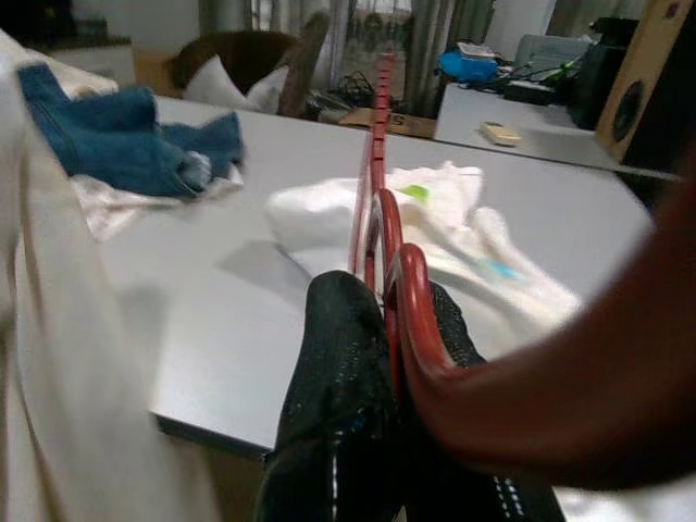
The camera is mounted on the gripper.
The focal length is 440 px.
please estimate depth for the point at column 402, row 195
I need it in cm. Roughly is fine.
Somewhere near 37 centimetres.
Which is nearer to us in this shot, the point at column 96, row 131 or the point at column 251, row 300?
Pretty sure it's the point at column 251, row 300.
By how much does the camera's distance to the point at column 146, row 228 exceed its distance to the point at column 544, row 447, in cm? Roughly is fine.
Close to 39 centimetres.
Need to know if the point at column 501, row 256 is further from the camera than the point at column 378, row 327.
yes
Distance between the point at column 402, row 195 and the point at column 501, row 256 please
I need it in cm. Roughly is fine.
About 10 centimetres, straight-line.
